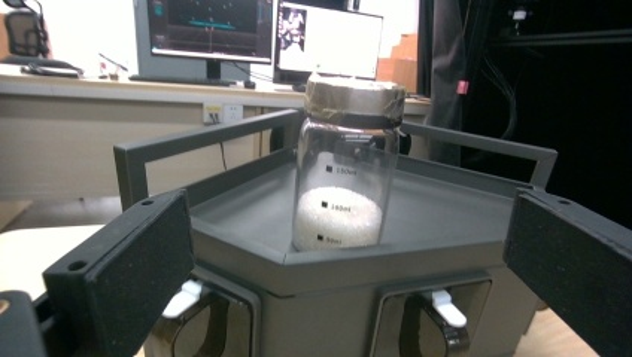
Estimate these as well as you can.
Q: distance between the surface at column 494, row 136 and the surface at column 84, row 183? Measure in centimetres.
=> 183.8
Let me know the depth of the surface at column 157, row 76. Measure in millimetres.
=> 1572
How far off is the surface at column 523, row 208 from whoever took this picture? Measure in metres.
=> 0.086
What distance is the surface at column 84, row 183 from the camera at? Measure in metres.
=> 1.387
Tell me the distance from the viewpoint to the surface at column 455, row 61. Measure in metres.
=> 1.423
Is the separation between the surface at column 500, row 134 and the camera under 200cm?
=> yes
